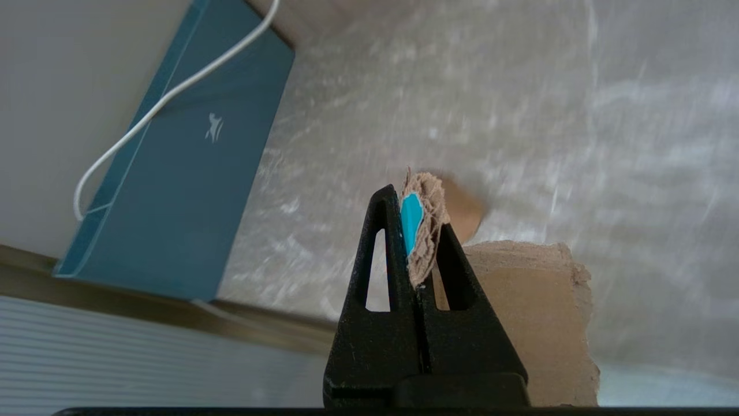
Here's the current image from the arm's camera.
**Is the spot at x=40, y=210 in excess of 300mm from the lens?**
Yes.

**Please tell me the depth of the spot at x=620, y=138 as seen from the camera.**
284mm.

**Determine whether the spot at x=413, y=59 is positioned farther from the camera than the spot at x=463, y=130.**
Yes.

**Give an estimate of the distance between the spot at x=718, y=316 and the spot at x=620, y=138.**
139mm.

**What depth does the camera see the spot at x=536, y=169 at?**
318mm.

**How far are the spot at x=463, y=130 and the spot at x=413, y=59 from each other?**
160mm.

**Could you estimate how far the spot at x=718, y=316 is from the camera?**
208mm.

